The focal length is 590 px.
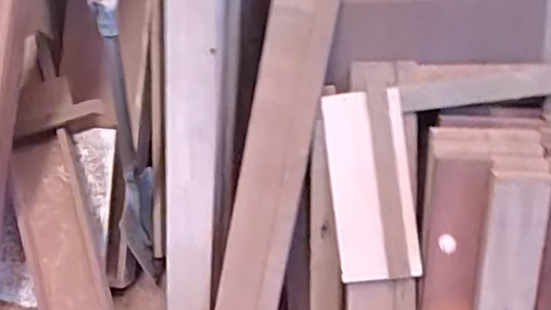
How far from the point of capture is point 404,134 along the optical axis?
54.46 inches

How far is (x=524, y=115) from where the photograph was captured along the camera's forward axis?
1.366 m

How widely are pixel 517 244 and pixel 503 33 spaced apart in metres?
0.499

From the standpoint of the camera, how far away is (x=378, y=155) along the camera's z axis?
1.414 m

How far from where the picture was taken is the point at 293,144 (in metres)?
1.476

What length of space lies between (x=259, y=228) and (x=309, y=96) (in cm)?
38.5

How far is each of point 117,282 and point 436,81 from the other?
110.1 cm

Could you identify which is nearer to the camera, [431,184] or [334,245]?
[431,184]

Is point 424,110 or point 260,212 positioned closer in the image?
point 424,110

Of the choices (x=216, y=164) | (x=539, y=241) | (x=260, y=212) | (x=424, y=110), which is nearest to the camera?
(x=539, y=241)

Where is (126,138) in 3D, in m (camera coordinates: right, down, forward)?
(-0.443, -0.048, 1.744)

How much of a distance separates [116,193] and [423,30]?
3.233ft

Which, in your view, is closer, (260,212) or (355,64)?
(355,64)

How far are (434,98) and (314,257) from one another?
0.499 meters

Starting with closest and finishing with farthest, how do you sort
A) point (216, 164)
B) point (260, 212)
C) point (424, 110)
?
point (424, 110), point (260, 212), point (216, 164)

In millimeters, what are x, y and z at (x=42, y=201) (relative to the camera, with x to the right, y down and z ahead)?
(-671, 133, 1692)

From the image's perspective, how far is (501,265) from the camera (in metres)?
1.290

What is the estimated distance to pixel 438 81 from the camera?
1395 millimetres

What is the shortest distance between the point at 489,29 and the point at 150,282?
1.189 meters

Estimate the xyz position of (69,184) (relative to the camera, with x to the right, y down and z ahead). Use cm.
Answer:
(-59.0, 8.5, 168.3)

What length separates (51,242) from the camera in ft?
5.422

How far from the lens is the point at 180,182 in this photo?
174.9 cm

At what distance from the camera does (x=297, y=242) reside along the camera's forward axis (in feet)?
5.050
